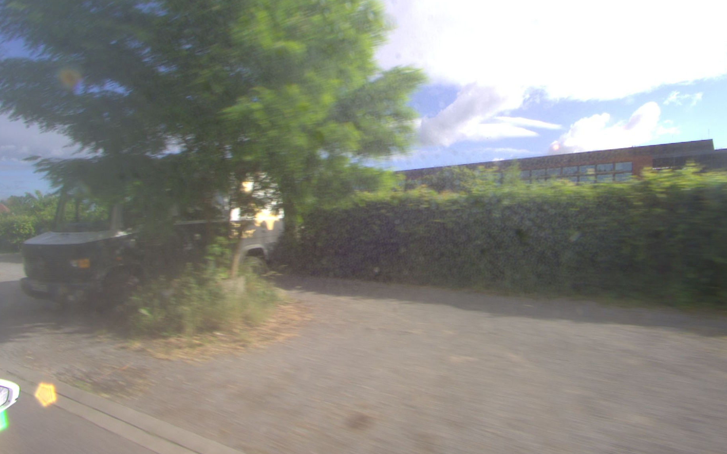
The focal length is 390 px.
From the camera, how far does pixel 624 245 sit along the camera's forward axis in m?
7.36

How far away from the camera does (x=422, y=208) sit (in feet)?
31.9

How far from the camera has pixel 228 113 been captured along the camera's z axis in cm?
400

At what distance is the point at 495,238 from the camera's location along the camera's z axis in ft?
28.7

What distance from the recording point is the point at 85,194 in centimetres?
463

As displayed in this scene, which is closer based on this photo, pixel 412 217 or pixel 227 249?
pixel 227 249

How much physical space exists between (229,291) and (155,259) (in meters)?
2.55

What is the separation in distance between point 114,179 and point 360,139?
3315 millimetres

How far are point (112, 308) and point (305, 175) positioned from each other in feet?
12.3

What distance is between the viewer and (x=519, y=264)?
27.1 feet

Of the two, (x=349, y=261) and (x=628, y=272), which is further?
(x=349, y=261)

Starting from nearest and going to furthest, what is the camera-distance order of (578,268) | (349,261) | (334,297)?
1. (334,297)
2. (578,268)
3. (349,261)

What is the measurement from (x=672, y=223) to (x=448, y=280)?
4.29 m

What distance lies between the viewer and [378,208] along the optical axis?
34.0ft

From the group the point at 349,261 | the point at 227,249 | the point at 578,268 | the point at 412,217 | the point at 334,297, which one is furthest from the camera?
the point at 349,261

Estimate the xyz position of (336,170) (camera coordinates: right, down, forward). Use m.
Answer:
(-0.45, -0.94, 6.64)

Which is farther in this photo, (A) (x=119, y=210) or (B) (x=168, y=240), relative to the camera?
(B) (x=168, y=240)

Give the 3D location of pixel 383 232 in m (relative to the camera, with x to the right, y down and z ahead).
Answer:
(0.51, 0.14, 10.16)

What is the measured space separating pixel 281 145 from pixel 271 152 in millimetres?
238

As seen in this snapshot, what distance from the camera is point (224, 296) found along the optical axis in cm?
583

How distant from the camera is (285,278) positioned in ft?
32.8

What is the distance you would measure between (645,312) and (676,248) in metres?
1.97

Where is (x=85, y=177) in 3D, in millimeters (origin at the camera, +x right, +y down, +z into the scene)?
(-3405, -587, 4782)
